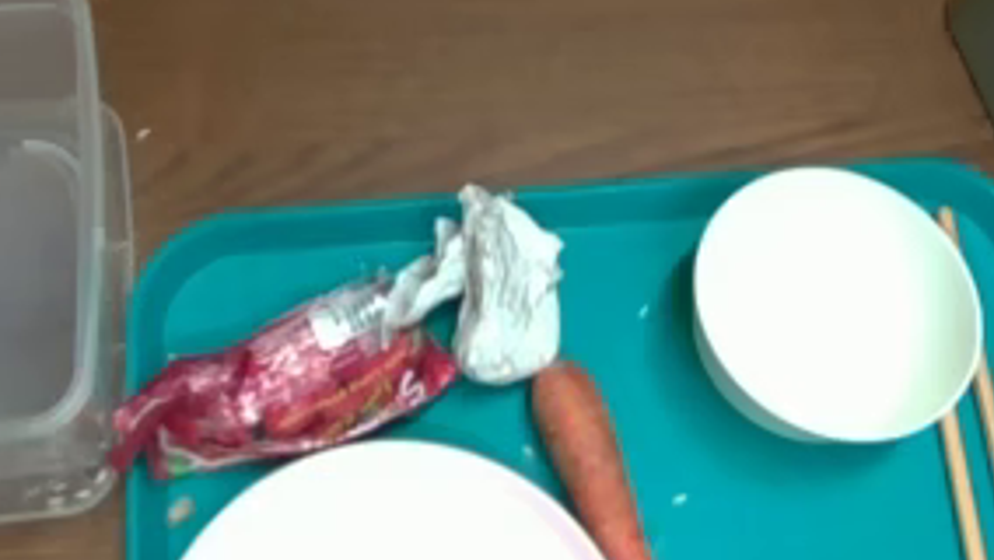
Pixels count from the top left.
which direction does the red wrapper need to be dragged to reach the carrot, right or left?
Answer:
right
Estimate the width of the red wrapper: is it above 6.7 centimetres?
Answer:
no
